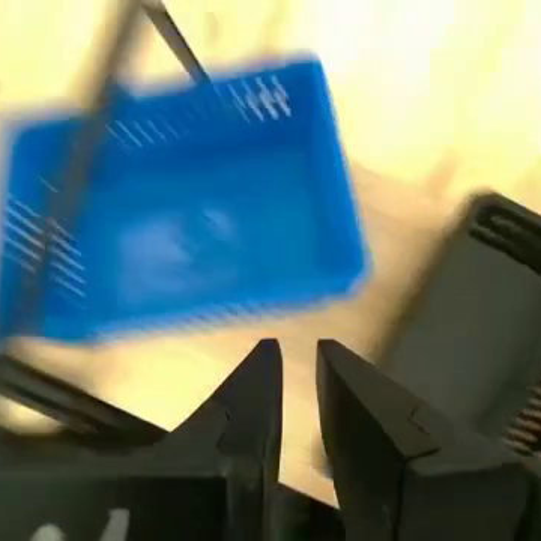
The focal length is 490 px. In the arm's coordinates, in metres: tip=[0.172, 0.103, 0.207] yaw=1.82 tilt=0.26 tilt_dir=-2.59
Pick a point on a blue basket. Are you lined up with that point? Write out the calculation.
Blue basket: at (217, 233)
Where the gripper would land: (302, 274)
Gap right in the image ≈ -0.050 m
Gap up in the image ≈ 0.023 m
Image right, in the arm's axes = (cos(yaw), sin(yaw)) = (cos(1.82), sin(1.82)) = (-0.247, 0.969)
Image up, in the arm's axes = (-sin(yaw), cos(yaw)) = (-0.969, -0.247)
Move = gap right * image right + gap up * image up = -0.050 * (-0.247, 0.969) + 0.023 * (-0.969, -0.247) = (-0.010, -0.054) m
New position = tip + move = (0.172, 0.103) + (-0.010, -0.054) = (0.162, 0.049) m
Distance to move = sqrt((-0.010)^2 + (-0.054)^2) = 0.055 m
Lined up (within 0.02 m)? 0.055 >= 0.02, so no
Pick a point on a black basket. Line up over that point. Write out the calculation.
Black basket: at (529, 343)
Where the gripper would land: (302, 274)
Gap right in the image ≈ 0.131 m
Gap up in the image ≈ -0.040 m
Image right, in the arm's axes = (cos(yaw), sin(yaw)) = (cos(1.82), sin(1.82)) = (-0.247, 0.969)
Image up, in the arm's axes = (-sin(yaw), cos(yaw)) = (-0.969, -0.247)
Move = gap right * image right + gap up * image up = 0.131 * (-0.247, 0.969) + (-0.040) * (-0.969, -0.247) = (0.006, 0.137) m
New position = tip + move = (0.172, 0.103) + (0.006, 0.137) = (0.178, 0.240) m
Distance to move = sqrt(0.006^2 + 0.137^2) = 0.137 m
Already lined up (within 0.02 m)? 0.137 >= 0.02, so no
